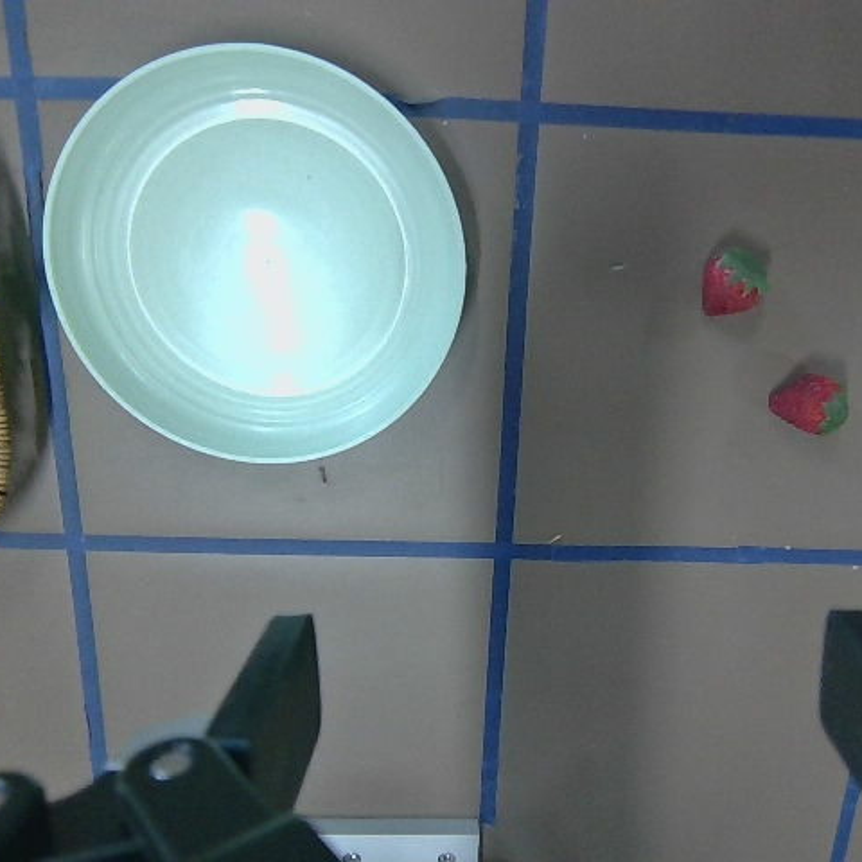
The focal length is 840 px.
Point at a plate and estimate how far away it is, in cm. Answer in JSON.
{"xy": [255, 250], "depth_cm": 41.3}
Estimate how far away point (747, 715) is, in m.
0.523
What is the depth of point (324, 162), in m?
0.402
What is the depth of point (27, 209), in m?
0.407
